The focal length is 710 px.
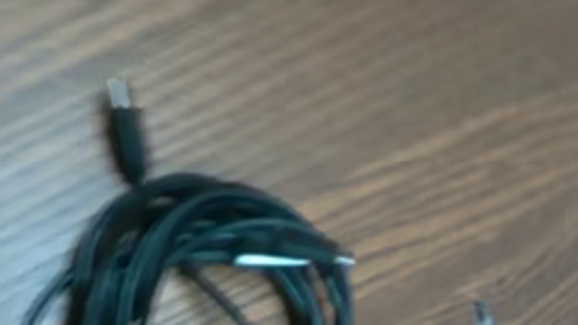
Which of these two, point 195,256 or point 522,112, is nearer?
point 195,256

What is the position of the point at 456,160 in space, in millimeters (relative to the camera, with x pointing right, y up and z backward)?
(80, 1, -372)

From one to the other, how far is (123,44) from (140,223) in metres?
0.086

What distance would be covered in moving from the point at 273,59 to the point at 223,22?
30 mm

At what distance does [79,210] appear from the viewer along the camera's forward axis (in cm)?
28.0

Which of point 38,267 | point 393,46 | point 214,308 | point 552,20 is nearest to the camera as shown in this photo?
point 38,267

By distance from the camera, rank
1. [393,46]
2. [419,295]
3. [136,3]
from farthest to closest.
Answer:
1. [393,46]
2. [419,295]
3. [136,3]

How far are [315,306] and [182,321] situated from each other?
55mm

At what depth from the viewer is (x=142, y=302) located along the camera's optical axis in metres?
0.261

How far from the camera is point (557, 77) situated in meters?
0.419

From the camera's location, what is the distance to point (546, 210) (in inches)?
15.26

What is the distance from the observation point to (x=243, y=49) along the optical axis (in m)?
0.336

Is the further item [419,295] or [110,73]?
[419,295]

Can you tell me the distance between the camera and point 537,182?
391 millimetres

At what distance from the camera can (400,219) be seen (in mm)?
347

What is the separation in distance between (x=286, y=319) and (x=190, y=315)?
0.043 m

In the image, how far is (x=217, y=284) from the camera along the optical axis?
29.8 centimetres

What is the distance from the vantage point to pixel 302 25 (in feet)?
1.165

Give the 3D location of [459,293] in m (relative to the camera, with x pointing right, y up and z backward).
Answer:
(0.076, -0.060, -0.350)

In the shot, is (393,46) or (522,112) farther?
(522,112)

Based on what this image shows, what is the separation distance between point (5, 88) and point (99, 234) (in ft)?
0.244

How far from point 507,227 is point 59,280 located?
220mm

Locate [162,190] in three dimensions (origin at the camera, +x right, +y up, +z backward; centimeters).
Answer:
(-5.1, -1.1, -28.2)
